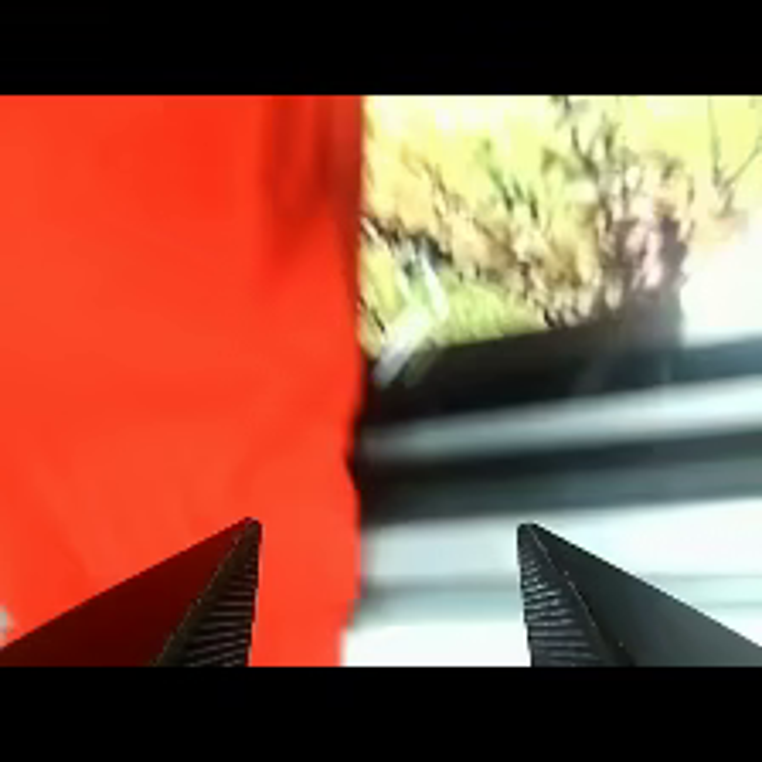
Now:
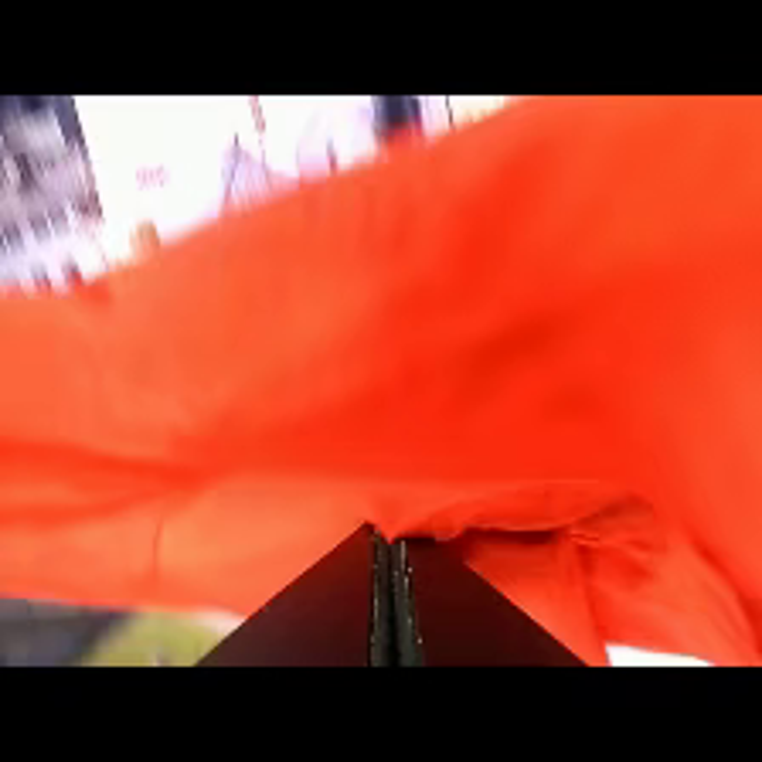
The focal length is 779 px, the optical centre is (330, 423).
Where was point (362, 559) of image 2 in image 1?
on the gripper
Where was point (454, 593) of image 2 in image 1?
on the gripper
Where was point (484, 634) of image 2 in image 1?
on the gripper
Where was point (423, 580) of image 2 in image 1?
on the gripper
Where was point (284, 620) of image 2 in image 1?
on the gripper
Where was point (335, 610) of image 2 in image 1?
on the gripper
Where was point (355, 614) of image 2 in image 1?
on the gripper
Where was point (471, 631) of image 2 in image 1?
on the gripper
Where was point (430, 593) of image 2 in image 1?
on the gripper
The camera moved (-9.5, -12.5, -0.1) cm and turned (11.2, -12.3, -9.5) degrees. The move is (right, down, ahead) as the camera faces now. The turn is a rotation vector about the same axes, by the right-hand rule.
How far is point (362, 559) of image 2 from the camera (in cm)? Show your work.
Match in image 1: it moves with the camera, so can't triangulate
Depth ≈ 14.1 cm
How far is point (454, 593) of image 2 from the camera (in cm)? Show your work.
Match in image 1: it moves with the camera, so can't triangulate
Depth ≈ 12.5 cm
